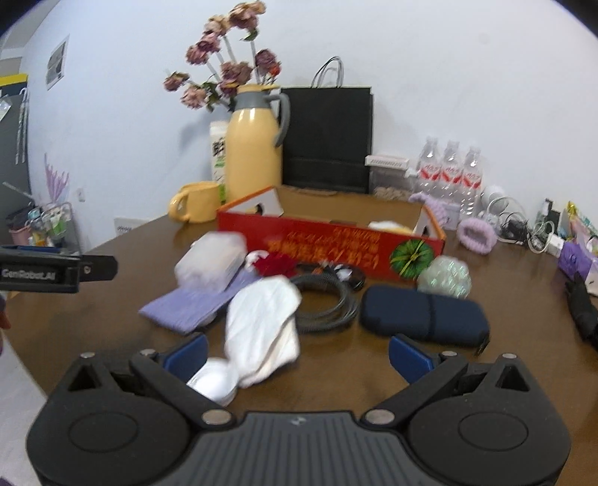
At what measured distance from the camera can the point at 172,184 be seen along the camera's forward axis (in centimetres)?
101.5

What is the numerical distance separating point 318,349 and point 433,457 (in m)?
0.213

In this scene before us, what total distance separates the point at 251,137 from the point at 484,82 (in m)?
0.674

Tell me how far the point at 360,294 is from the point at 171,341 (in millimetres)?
224

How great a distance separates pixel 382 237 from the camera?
344 mm

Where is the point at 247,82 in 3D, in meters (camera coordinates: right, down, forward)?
(-0.141, -0.504, 0.617)

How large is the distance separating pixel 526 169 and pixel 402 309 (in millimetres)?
727

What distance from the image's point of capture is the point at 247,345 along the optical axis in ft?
0.713

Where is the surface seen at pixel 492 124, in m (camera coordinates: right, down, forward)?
(0.545, -0.411, 0.566)

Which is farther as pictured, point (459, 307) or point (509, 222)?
point (509, 222)

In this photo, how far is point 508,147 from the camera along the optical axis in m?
0.572

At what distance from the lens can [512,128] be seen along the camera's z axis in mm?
542

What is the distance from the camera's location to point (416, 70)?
0.580m

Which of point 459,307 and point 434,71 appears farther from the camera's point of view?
point 434,71

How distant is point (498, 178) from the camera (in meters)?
0.625

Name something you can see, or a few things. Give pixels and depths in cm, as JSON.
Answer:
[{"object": "navy case", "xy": [424, 318], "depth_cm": 25.0}, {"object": "red cardboard box", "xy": [329, 243], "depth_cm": 37.1}, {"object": "white cloth", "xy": [262, 329], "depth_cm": 21.8}]

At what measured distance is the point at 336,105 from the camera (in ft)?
2.013

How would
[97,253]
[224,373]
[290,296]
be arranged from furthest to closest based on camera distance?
[97,253], [290,296], [224,373]
